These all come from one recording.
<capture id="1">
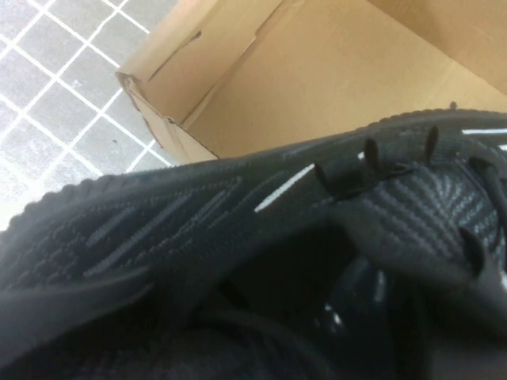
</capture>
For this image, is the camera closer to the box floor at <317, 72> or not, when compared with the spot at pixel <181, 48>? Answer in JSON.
{"estimate": false}
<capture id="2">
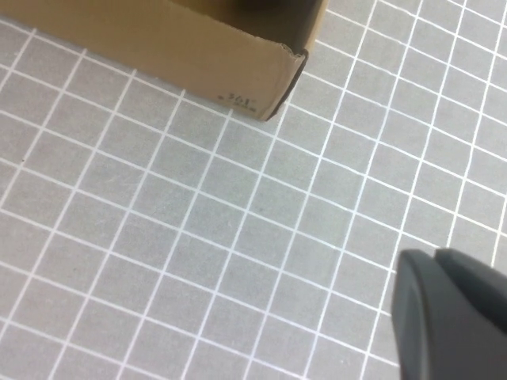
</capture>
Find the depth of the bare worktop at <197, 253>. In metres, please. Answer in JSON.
{"estimate_m": 0.416}
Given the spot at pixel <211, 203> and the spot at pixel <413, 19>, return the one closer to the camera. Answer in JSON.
{"estimate": "spot at pixel <211, 203>"}
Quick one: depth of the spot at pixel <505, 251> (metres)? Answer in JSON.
{"estimate_m": 0.472}
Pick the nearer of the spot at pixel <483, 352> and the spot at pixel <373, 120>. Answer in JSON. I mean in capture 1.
{"estimate": "spot at pixel <483, 352>"}
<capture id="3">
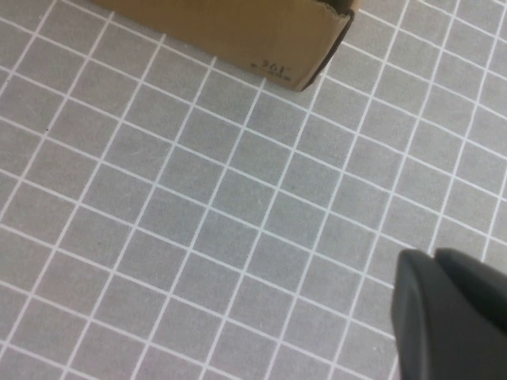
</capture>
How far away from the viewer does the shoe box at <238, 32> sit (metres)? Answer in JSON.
{"estimate_m": 0.373}
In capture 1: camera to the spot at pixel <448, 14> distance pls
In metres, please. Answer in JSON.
{"estimate_m": 0.355}
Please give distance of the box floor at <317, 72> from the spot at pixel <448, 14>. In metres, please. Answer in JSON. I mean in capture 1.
{"estimate_m": 0.103}
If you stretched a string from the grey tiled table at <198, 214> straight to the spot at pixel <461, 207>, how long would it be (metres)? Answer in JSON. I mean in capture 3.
{"estimate_m": 0.237}
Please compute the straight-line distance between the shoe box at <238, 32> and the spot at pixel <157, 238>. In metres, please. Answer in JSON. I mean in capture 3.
{"estimate_m": 0.176}
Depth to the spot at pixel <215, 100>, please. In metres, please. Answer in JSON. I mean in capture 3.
{"estimate_m": 0.421}
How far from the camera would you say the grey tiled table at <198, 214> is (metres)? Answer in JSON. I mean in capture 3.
{"estimate_m": 0.397}
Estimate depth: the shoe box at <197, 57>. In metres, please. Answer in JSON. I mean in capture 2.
{"estimate_m": 0.384}
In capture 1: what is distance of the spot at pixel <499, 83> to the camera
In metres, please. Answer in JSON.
{"estimate_m": 0.380}
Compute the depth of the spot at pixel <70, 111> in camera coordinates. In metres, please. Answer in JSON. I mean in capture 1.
{"estimate_m": 0.389}
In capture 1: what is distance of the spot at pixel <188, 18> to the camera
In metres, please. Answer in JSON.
{"estimate_m": 0.269}
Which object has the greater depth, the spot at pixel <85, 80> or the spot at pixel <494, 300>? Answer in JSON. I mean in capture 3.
{"estimate": "spot at pixel <85, 80>"}
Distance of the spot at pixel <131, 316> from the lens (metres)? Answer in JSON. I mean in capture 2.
{"estimate_m": 0.394}
